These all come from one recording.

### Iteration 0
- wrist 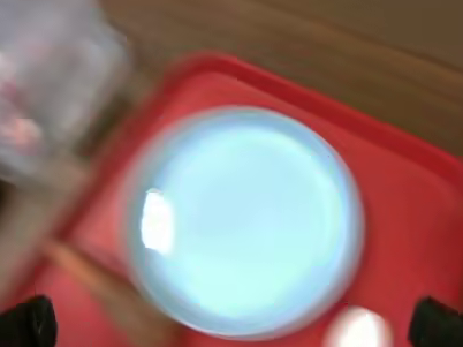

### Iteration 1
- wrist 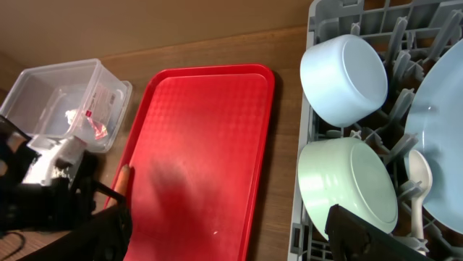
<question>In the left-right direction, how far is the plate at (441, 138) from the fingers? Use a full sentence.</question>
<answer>Measured sideways from the fingers, the position of the plate at (441, 138) is 0.239 m right.</answer>
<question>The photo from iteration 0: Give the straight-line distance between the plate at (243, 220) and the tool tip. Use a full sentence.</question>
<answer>Measured at the fingertips, my distance to the plate at (243, 220) is 0.213 m.</answer>
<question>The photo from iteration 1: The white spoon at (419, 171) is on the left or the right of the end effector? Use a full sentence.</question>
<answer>Relative to the gripper, the white spoon at (419, 171) is on the right.</answer>
